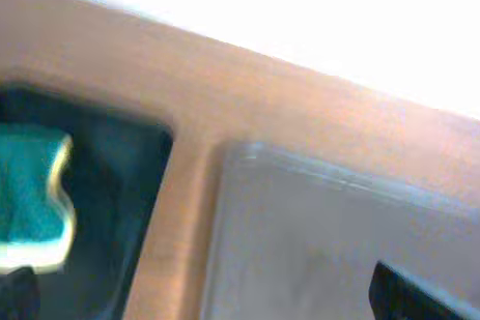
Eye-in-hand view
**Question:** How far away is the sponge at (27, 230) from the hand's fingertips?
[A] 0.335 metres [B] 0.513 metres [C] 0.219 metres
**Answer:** C

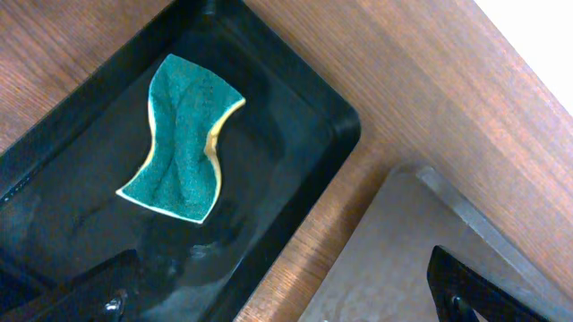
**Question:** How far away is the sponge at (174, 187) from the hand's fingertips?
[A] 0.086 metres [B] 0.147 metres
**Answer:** B

